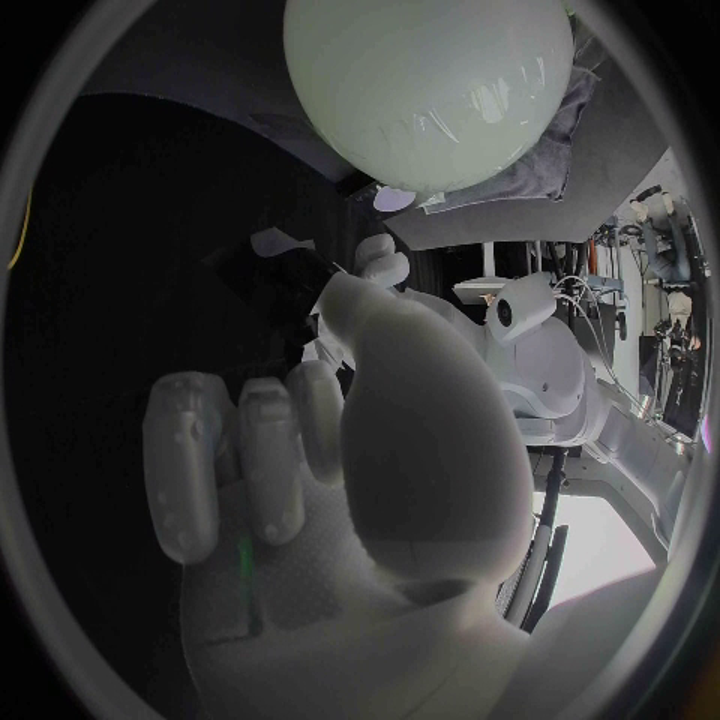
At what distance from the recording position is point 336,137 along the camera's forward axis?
0.271 ft

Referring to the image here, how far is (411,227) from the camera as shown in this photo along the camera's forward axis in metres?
0.505

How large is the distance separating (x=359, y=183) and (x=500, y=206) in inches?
13.12

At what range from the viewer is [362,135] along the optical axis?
75 mm

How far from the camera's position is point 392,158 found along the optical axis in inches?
3.26

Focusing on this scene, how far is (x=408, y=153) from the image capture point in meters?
0.077

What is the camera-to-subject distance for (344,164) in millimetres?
279

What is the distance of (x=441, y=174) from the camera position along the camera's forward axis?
85 mm

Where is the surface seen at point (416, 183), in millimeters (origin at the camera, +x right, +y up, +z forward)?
(36, 82, 98)

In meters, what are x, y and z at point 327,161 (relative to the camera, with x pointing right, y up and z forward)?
(-0.045, 0.264, 0.272)

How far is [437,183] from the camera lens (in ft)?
0.306

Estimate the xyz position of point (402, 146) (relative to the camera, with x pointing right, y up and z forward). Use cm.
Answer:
(2.3, 8.1, 7.4)

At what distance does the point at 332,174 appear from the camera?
305 mm
